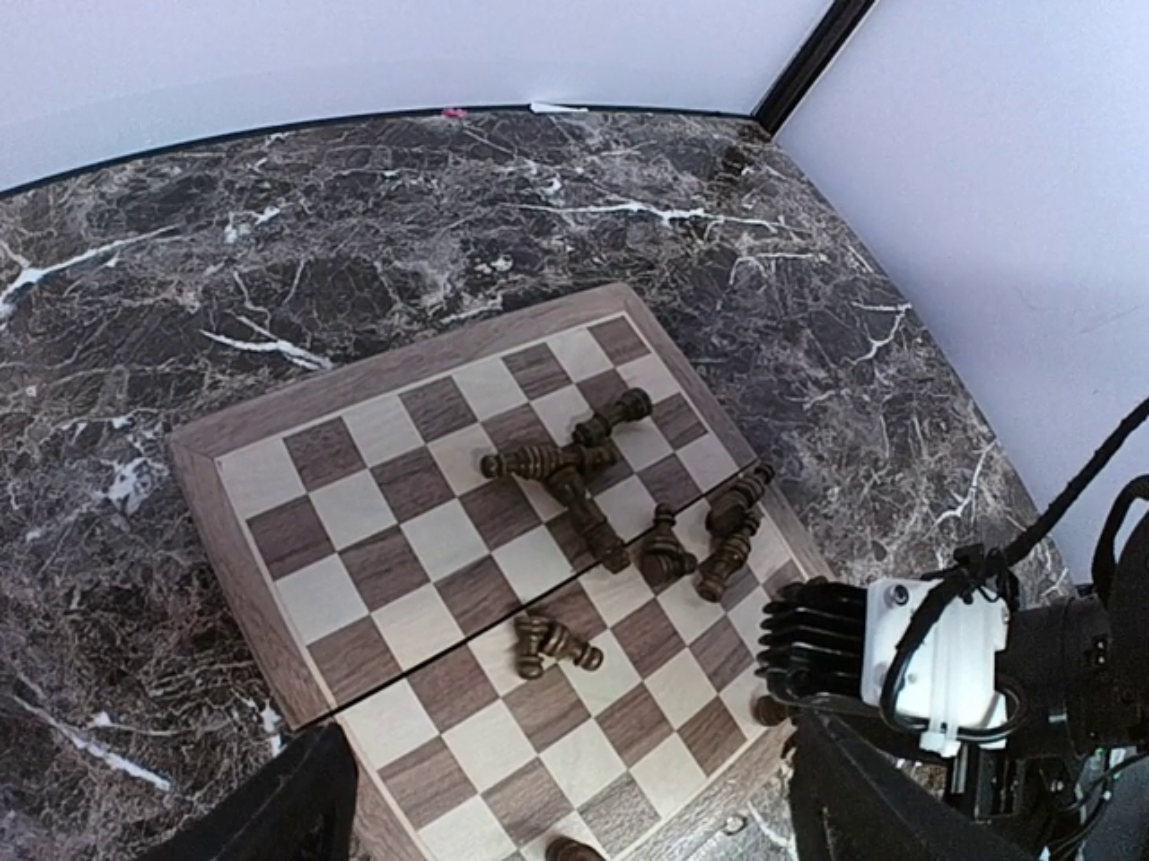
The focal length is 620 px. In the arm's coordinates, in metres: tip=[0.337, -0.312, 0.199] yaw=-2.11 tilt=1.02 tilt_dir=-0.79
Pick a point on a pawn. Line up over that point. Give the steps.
Pawn: pixel (731, 555)
Where the gripper would land: (424, 762)
Offset right in the image ~ 0.146 m
Offset up in the image ~ 0.101 m
Image right, in the arm's axes = (cos(yaw), sin(yaw)) = (cos(-2.11), sin(-2.11)) = (-0.513, -0.858)
Image up, in the arm's axes = (-sin(yaw), cos(yaw)) = (0.858, -0.513)
Move = offset right * image right + offset up * image up = 0.146 * (-0.513, -0.858) + 0.101 * (0.858, -0.513) = (0.012, -0.177) m
Goal = tip + move = (0.337, -0.312) + (0.012, -0.177) = (0.349, -0.489) m
Distance to move = sqrt(0.012**2 + (-0.177)**2) = 0.177 m
Lined up already (within 0.02 m)? 0.177 >= 0.02, so no
